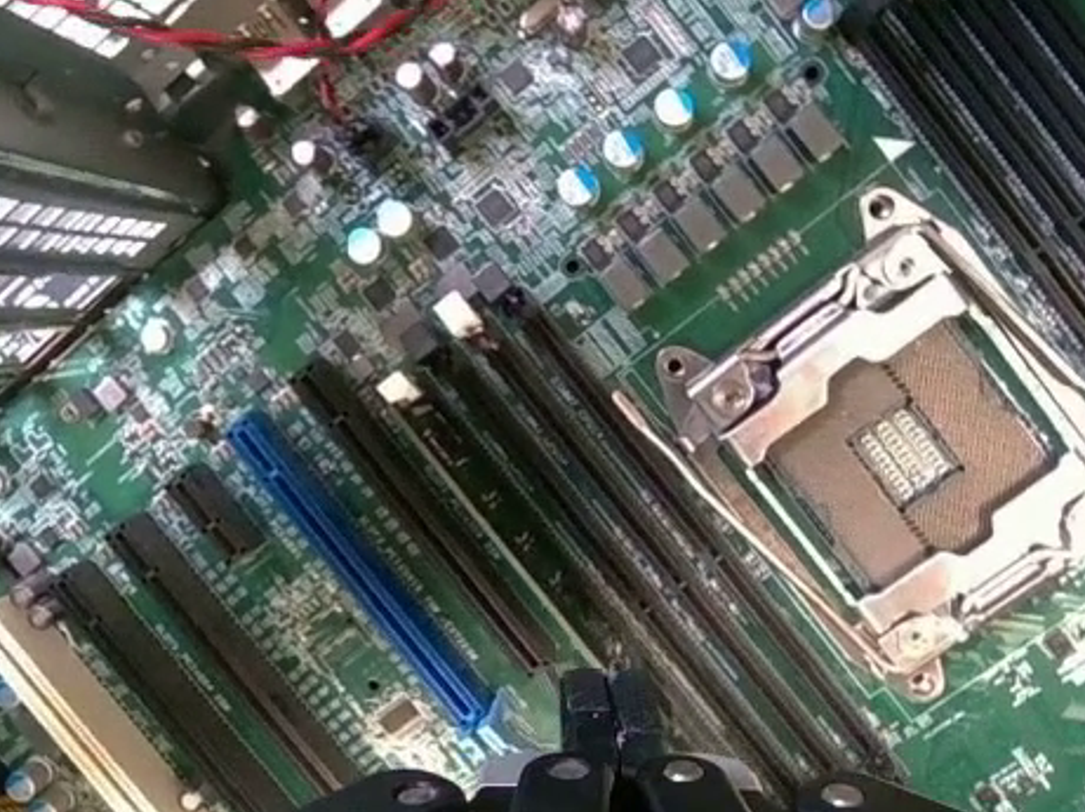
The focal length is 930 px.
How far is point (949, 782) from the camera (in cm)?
21.8
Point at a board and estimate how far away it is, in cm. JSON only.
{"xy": [561, 163], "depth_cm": 20.9}
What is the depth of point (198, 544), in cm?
23.1
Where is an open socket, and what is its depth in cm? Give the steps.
Position in the image: (914, 448)
Edge pixels: (802, 299), (1033, 593)
Size in the image = √((1033 - 802)² + (593 - 299)²) = 374 px
Real size ≈ 8.4 cm
Depth = focal length × real size / size in the image = 930 × 8.4 / 374 = 20.9 cm
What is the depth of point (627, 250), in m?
0.210
